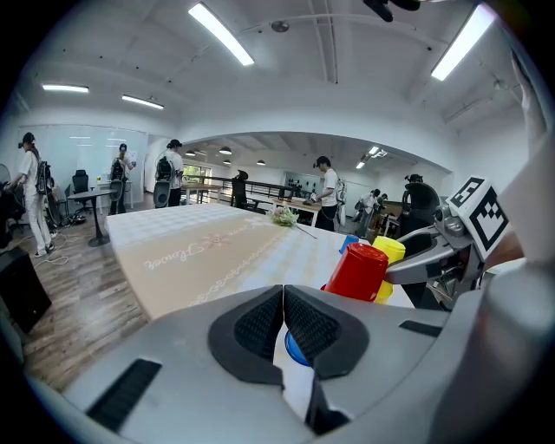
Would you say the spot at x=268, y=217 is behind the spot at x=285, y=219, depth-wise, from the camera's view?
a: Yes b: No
a
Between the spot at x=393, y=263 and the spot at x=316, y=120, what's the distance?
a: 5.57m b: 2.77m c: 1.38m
b
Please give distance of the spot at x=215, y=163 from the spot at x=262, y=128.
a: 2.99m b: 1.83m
a
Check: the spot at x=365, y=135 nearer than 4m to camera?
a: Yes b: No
a
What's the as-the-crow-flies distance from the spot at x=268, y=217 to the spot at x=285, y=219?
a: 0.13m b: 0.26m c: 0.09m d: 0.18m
d
